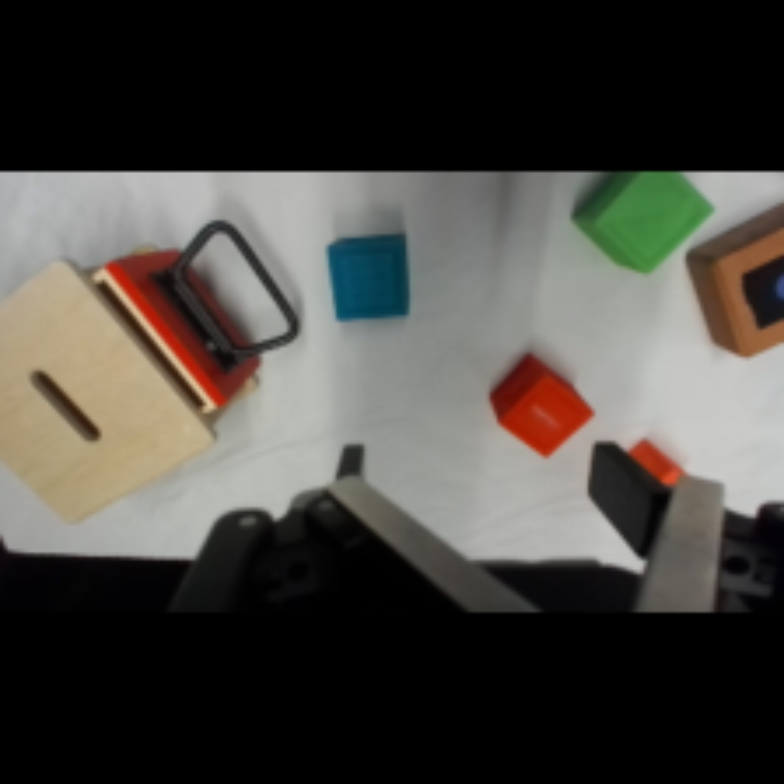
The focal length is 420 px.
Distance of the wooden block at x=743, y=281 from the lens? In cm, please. about 30.6 centimetres
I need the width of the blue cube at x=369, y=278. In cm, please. about 5.4 centimetres
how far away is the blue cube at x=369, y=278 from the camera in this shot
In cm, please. about 31.1 centimetres
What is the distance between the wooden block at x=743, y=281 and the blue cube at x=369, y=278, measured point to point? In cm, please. about 27.1 centimetres
